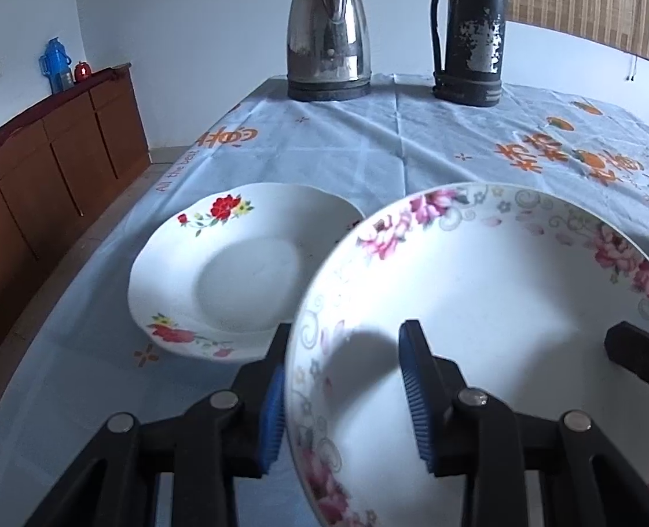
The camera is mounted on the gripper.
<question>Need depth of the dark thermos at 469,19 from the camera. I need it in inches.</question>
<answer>17.5</answer>
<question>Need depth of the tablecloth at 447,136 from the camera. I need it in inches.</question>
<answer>17.2</answer>
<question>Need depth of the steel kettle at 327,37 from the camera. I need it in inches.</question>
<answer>20.2</answer>
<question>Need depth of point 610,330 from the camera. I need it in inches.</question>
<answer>4.5</answer>
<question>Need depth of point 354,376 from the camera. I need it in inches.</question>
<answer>4.8</answer>
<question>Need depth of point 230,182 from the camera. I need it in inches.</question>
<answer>14.7</answer>
